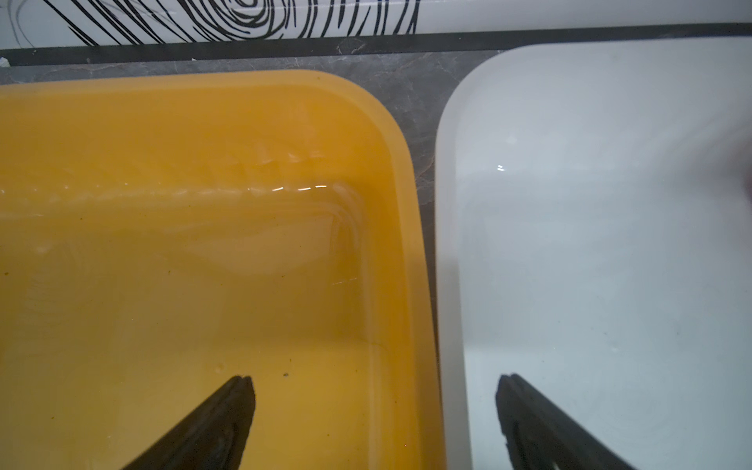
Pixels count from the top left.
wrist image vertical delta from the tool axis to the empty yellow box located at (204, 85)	Up by 0.092 metres.
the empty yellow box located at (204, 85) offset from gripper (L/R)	Left by 0.074 metres.
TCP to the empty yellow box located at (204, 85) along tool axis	0.070 metres.
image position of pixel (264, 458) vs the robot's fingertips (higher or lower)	Lower.
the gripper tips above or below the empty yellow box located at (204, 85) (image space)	Below.
